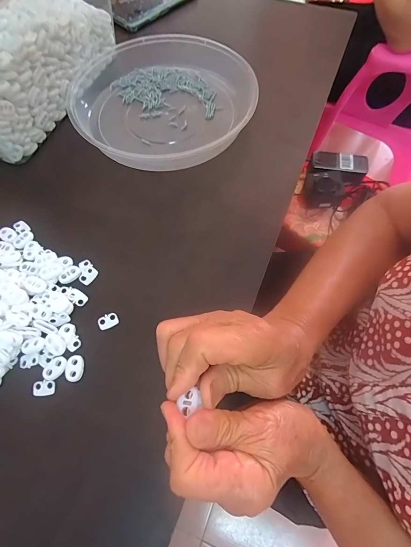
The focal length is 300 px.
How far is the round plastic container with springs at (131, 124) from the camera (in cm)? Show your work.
Edges: (66, 102), (257, 102)
Physical span ≈ 25.1 cm
Span in the image = 257 - 66 = 191 px
Distance = focal length * physical span / span in the image = 300 * 25.1 / 191 = 39.4 cm
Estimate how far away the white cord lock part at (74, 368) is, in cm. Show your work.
Edges: (74, 355), (74, 382)
Physical span ≈ 2.5 cm
Span in the image = 382 - 355 = 27 px
Distance = focal length * physical span / span in the image = 300 * 2.5 / 27 = 27.8 cm
